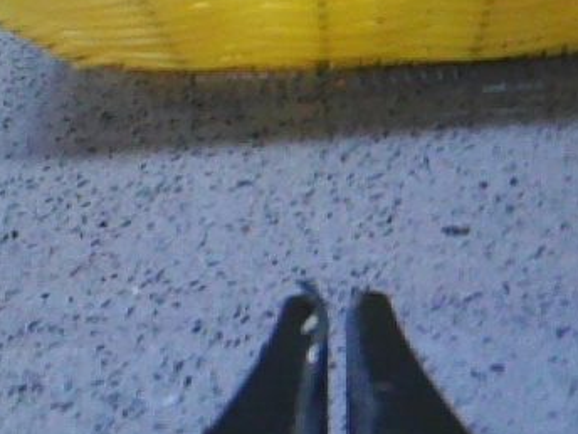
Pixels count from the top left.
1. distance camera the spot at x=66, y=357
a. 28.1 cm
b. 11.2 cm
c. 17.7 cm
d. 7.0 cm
c. 17.7 cm
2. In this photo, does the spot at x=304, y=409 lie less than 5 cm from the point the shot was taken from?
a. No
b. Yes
a. No
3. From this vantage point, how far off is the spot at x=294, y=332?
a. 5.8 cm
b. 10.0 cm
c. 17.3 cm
b. 10.0 cm
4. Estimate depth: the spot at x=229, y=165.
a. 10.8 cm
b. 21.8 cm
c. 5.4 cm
b. 21.8 cm
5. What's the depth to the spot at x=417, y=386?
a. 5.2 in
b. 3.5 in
b. 3.5 in
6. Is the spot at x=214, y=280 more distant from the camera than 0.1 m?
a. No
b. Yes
b. Yes
